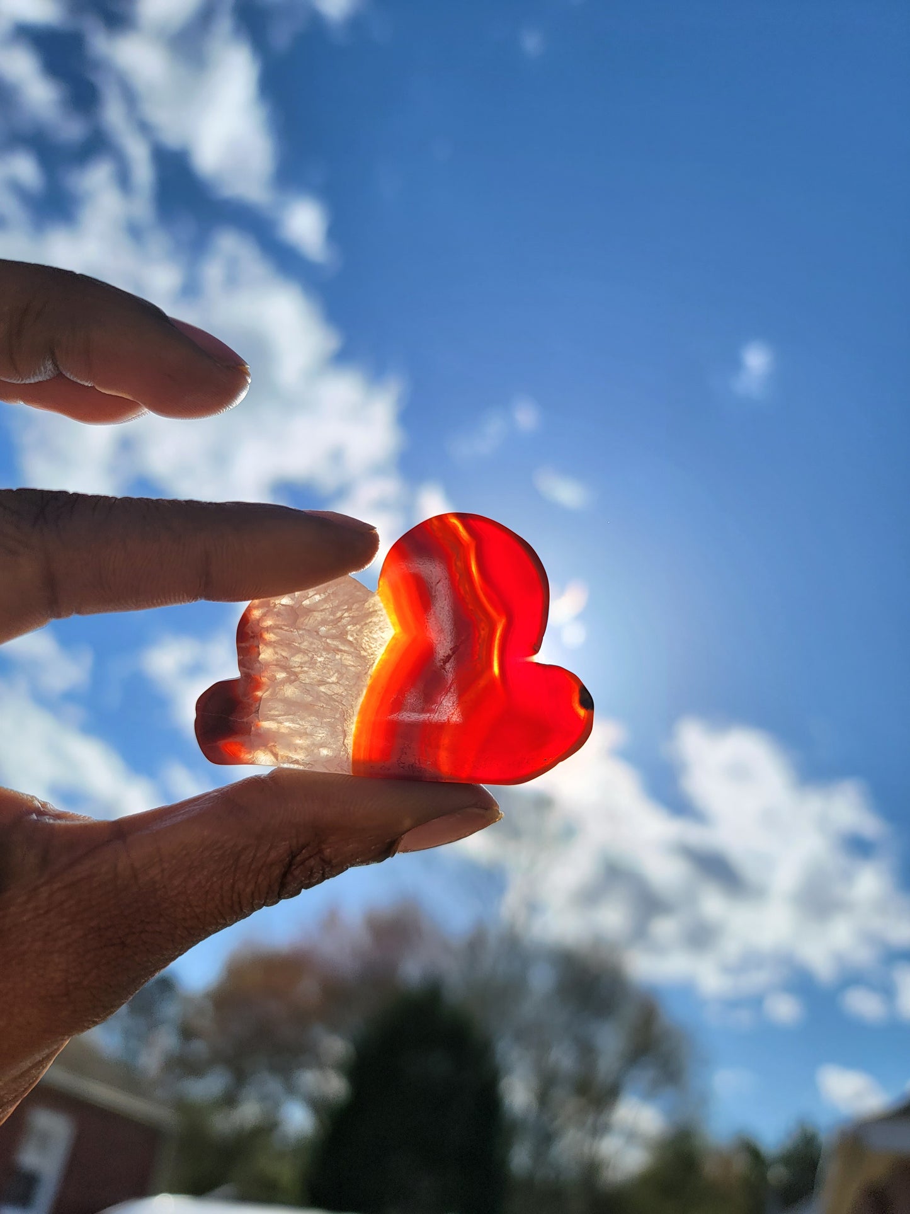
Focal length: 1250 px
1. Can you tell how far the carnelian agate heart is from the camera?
Approx. 18.4 cm
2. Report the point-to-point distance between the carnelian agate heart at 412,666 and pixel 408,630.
Approx. 0.6 cm
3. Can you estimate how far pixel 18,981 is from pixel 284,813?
Approx. 3.8 cm
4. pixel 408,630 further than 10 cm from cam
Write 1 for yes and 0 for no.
1
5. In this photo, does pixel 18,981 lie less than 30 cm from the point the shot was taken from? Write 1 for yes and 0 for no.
1
